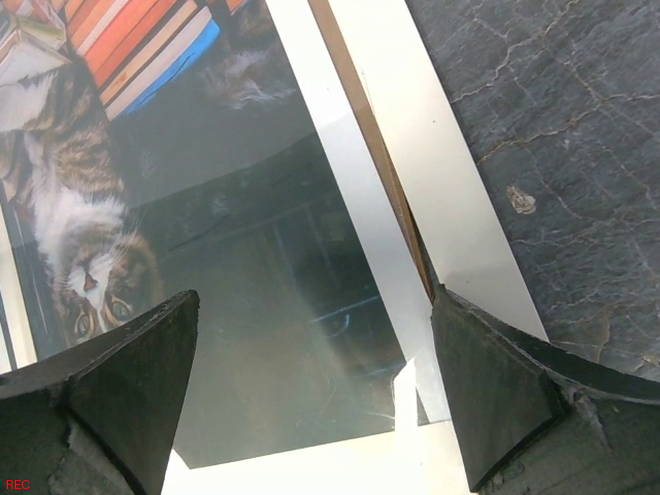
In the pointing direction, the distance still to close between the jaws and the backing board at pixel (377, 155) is 4.7 cm.
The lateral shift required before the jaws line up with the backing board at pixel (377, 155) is 2.3 cm to the right.
